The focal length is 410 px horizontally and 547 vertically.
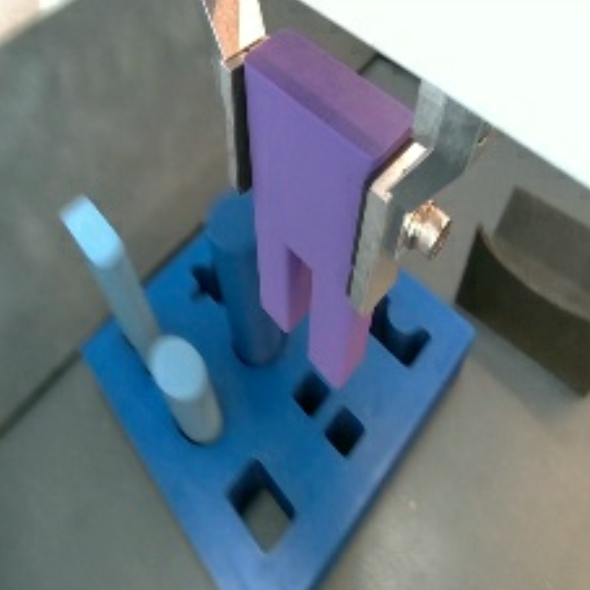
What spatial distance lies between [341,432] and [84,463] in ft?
0.72

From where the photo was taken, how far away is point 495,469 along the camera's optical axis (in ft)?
1.04

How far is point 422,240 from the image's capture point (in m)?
0.12

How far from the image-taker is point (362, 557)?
0.29 meters

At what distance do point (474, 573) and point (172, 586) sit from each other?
0.22 m

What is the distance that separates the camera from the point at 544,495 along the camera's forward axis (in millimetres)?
306

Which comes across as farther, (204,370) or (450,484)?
(450,484)

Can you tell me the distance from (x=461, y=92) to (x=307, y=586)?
23.3 cm

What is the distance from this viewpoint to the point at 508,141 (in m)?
0.50

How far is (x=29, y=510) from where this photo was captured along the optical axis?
0.32 meters

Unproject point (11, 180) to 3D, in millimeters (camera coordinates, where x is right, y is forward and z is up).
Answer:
(-256, 357, 78)

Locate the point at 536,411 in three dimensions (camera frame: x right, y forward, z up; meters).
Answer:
(0.199, 0.337, -0.072)

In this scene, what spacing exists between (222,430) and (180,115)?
0.904ft

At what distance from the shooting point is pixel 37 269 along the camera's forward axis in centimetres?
36.8

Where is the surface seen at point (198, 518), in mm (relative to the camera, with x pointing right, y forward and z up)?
(-64, 264, -111)

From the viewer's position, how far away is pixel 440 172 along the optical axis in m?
0.10

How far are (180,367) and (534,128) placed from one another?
230mm

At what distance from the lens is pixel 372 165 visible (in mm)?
115

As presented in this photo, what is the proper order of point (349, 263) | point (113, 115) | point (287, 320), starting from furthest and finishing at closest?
point (113, 115), point (287, 320), point (349, 263)

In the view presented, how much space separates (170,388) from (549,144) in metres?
0.23

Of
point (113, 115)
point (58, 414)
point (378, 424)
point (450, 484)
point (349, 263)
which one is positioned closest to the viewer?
point (349, 263)

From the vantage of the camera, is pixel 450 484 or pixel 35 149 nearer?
pixel 450 484

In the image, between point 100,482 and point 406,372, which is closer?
point 406,372
